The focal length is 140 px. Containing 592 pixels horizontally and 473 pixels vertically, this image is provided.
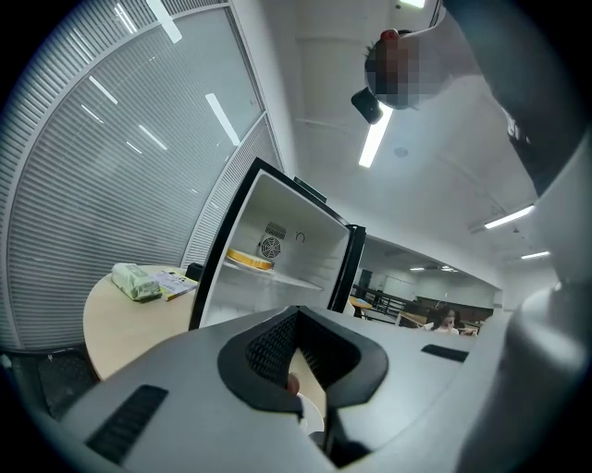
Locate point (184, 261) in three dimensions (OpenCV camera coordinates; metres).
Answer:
(-0.868, 0.190, 0.927)

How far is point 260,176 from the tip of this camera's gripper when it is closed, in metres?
0.312

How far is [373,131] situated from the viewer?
141.4cm

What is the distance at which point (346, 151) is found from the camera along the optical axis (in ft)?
7.533

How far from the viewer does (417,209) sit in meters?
2.600

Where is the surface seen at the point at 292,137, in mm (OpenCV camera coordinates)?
(-38, -1694, 2052)

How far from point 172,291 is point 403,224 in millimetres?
3785

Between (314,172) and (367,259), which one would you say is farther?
(367,259)

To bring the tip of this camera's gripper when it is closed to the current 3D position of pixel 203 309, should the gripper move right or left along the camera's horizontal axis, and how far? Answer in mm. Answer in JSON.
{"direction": "left", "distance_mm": 202}

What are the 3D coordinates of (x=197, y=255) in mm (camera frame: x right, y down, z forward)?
(-826, 150, 1044)

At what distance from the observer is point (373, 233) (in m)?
2.827

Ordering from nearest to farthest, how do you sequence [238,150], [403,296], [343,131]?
[238,150] → [343,131] → [403,296]

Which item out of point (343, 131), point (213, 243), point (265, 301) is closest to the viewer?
point (213, 243)

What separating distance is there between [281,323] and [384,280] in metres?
5.031

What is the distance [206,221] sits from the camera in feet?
3.447

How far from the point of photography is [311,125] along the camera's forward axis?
2.013 meters

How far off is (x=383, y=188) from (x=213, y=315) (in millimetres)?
3436

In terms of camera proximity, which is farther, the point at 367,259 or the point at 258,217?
the point at 367,259

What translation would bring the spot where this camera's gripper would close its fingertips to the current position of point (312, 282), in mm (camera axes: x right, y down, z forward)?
(61, 125, 435)

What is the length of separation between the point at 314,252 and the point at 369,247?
14.019ft

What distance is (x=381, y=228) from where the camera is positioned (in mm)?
2813

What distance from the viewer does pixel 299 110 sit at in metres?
1.833

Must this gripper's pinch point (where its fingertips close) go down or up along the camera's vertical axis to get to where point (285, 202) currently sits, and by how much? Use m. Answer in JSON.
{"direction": "up", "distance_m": 0.163}

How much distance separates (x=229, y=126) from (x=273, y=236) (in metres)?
1.101

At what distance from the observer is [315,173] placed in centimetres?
321.7

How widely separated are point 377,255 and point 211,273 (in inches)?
190.48
